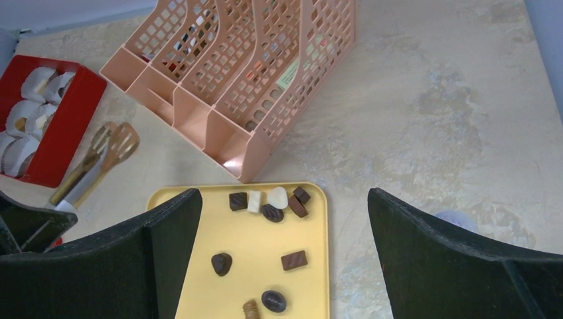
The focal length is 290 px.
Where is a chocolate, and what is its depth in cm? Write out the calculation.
Position in the image: (294, 260)
Opposite edges: (282, 264), (306, 257)
Apparent span = √((306 − 282)² + (264 − 257)²) = 25 px
Real span ≈ 3.5 cm
Depth = focal length × real span / apparent span = 290 × 3.5 / 25 = 40.6 cm
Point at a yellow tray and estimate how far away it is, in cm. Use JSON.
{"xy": [237, 232], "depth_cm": 45.1}
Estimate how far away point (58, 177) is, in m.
0.556
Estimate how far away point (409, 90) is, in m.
0.459
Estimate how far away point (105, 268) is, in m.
0.070
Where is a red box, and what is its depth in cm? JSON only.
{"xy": [61, 139], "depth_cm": 54.7}
